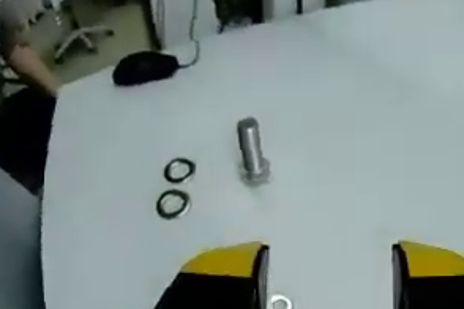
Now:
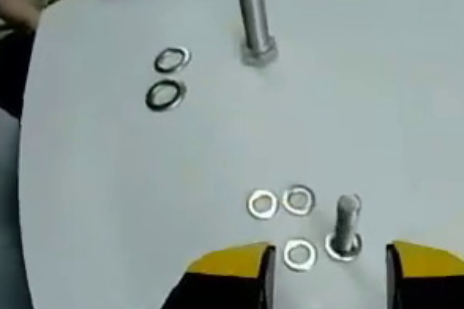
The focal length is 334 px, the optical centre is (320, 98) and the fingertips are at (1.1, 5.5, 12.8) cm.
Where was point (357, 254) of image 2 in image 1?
out of view
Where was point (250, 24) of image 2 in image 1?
[247, 153]
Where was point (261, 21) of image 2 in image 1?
[256, 153]
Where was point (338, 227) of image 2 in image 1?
out of view
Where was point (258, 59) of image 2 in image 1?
[252, 180]
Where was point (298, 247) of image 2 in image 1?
out of view
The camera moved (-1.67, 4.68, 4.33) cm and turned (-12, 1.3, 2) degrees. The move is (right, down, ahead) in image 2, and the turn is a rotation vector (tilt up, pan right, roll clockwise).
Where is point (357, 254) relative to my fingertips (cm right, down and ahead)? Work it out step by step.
In image 1: out of view, so can't triangulate
Depth ≈ 16.5 cm
Right of the camera ≈ 2.0 cm
Down from the camera ≈ 8.4 cm
From the fingertips = (right, down, depth) − fingertips = (2.0, 8.4, 16.5) − (1.1, 5.5, 12.8) = (0.9, 2.9, 3.7) cm
Would the fingertips close on that exact spot? no
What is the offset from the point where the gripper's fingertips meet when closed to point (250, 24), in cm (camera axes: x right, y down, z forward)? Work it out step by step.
In image 1: (247, 153)
Lens distortion: too large to triangulate
Depth ≈ 24.7 cm
Right of the camera ≈ -5.4 cm
Down from the camera ≈ -5.6 cm
From the fingertips = (right, down, depth) − fingertips = (-5.4, -5.6, 24.7) − (1.1, 5.5, 12.8) = (-6.5, -11.1, 11.9) cm
Would the fingertips close on that exact spot? no
